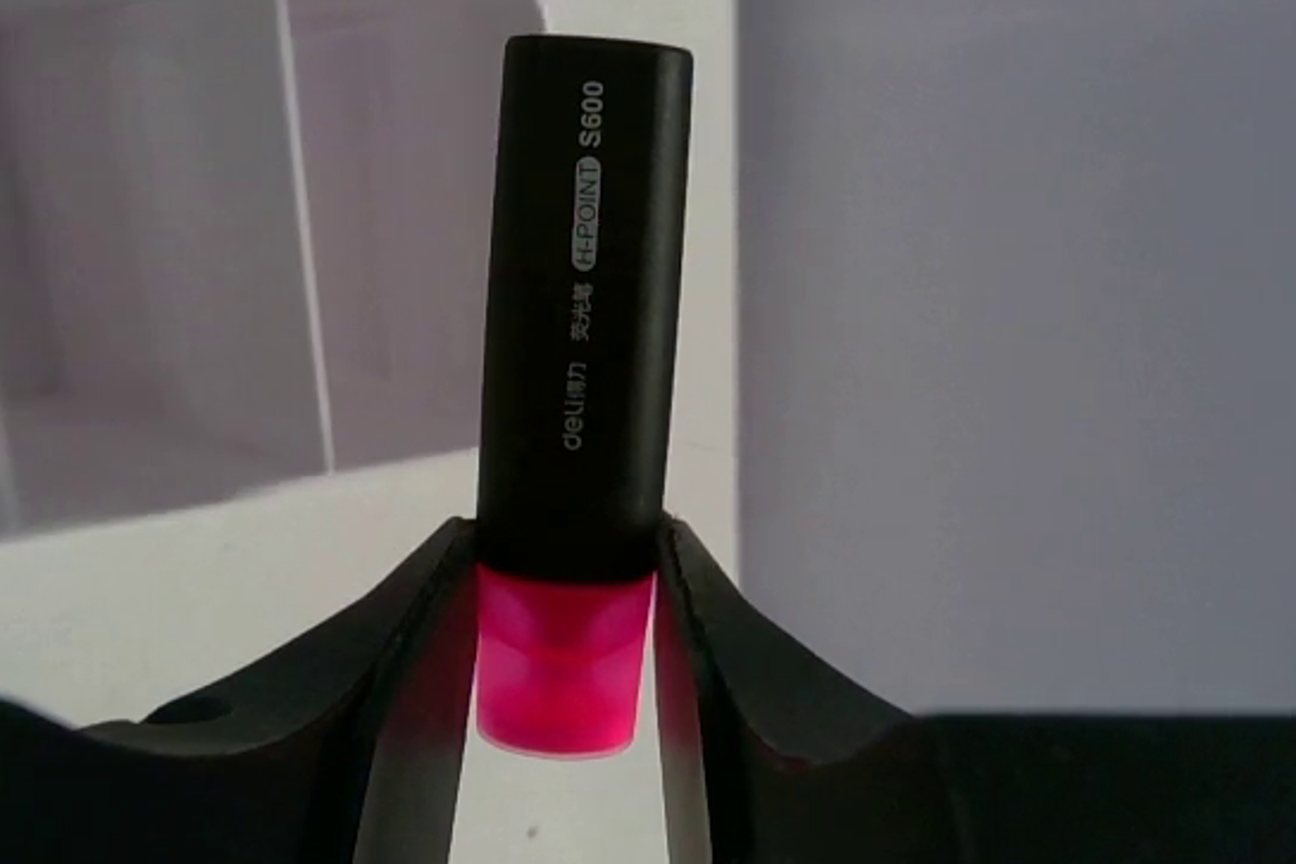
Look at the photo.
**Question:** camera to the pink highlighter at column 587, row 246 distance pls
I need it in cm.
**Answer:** 12.0 centimeters

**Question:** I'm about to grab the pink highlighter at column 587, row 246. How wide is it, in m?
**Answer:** 0.026 meters

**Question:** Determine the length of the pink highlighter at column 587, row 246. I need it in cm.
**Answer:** 9.2 centimeters

